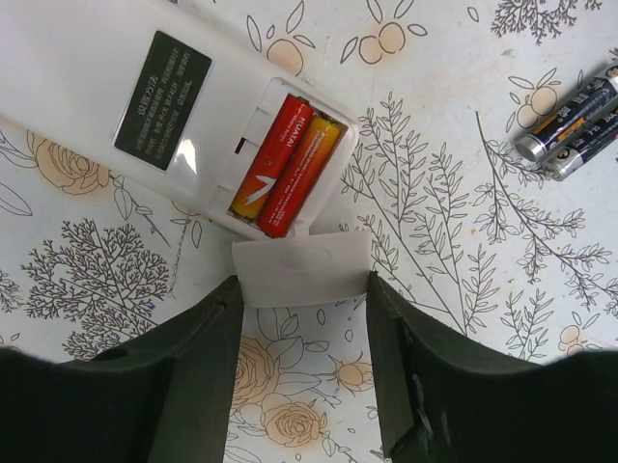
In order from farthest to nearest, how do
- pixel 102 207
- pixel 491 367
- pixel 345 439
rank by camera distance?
1. pixel 345 439
2. pixel 102 207
3. pixel 491 367

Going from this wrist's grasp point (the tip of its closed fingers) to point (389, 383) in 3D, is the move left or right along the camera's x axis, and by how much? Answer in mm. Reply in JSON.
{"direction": "right", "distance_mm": 22}

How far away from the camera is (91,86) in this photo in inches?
4.32

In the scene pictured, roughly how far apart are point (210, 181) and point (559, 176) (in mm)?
125

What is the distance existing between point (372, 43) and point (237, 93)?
50 mm

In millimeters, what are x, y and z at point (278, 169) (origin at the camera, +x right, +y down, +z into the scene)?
(-10, -22, 125)

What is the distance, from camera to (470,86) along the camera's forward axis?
0.134 m

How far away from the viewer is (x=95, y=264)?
0.147m

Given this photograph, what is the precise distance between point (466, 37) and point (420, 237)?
73 millimetres

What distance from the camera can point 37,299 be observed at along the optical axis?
5.90 inches

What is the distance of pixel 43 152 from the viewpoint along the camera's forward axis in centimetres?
13.2

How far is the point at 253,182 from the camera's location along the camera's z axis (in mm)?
126

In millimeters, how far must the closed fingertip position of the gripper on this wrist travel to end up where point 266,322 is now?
26

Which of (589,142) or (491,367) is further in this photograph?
(589,142)

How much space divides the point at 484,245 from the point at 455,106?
5.7 cm

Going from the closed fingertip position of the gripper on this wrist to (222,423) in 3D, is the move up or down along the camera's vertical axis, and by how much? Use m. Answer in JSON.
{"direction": "down", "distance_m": 0.033}

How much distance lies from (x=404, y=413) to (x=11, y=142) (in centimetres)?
15.2

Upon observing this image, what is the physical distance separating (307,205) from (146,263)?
6.9 cm

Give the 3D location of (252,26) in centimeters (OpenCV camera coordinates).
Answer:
(-1.9, -6.9, 12.4)

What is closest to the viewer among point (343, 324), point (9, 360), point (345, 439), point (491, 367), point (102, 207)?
point (9, 360)

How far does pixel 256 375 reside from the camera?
0.167 metres

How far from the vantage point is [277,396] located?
0.172m

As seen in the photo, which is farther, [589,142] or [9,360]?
[589,142]

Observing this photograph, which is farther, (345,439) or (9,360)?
(345,439)

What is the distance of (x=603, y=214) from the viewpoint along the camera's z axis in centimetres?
15.2

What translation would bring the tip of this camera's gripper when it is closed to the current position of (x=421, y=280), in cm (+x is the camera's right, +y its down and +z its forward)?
(4.8, -0.1, 0.8)

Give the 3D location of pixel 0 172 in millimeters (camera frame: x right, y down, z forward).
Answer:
(-110, -23, 134)
